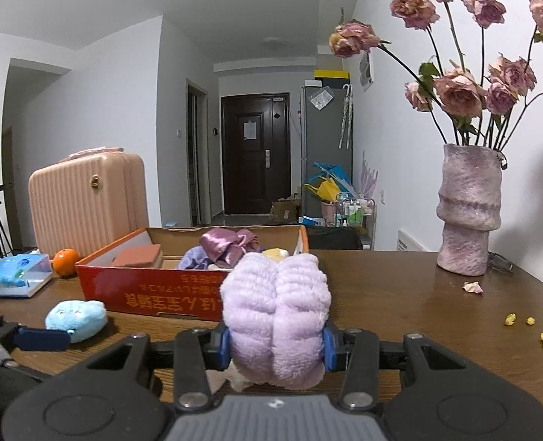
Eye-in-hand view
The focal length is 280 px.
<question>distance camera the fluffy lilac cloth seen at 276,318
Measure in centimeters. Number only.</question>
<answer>11</answer>
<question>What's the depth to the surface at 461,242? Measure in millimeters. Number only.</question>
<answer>425</answer>
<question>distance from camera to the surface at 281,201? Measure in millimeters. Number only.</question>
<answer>4346</answer>
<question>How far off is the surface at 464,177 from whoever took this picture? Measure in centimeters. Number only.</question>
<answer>40</answer>
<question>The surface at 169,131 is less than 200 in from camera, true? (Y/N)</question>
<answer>Y</answer>
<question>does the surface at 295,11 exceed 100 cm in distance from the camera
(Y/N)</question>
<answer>Y</answer>
